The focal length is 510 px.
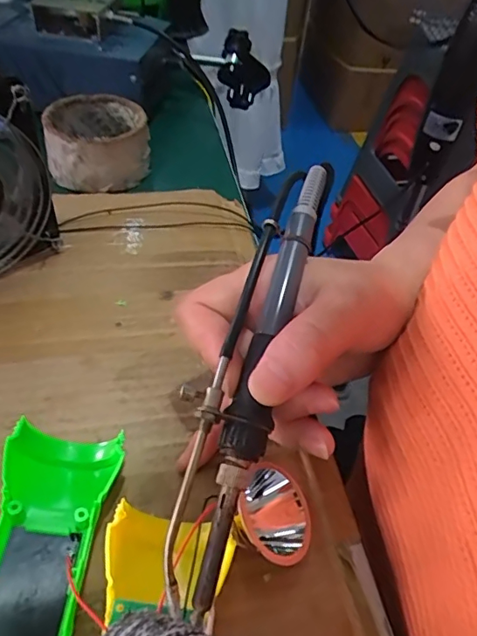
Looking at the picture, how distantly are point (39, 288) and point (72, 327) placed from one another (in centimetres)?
4.2

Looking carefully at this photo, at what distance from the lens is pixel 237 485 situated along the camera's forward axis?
0.203m

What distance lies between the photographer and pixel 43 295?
34.0 centimetres

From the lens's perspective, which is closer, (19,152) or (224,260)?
(19,152)

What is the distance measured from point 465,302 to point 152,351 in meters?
0.181

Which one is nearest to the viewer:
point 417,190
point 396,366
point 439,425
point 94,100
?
point 439,425

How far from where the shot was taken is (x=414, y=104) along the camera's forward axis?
1.174 metres

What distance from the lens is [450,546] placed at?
0.639 ft

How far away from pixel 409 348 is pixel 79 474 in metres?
0.169

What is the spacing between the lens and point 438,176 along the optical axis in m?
0.750

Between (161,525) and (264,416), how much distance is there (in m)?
0.078

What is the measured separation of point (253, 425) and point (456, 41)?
24.43 inches

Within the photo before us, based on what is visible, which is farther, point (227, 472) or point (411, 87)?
point (411, 87)

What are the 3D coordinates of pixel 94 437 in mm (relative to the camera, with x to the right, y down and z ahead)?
(-77, 64, 273)

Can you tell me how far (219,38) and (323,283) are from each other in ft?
3.093

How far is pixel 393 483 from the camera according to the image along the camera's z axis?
237 millimetres

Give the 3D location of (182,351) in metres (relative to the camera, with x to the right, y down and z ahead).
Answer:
(-0.035, 0.021, 0.316)

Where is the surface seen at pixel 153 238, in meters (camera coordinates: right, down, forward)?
(-0.065, -0.061, 0.387)

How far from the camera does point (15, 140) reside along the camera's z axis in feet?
0.996

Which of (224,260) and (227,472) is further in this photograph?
(224,260)

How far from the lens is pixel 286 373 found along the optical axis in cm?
20.5

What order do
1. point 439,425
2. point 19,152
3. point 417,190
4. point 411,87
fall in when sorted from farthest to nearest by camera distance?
point 411,87 > point 417,190 > point 19,152 > point 439,425

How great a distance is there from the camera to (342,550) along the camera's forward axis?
0.792ft
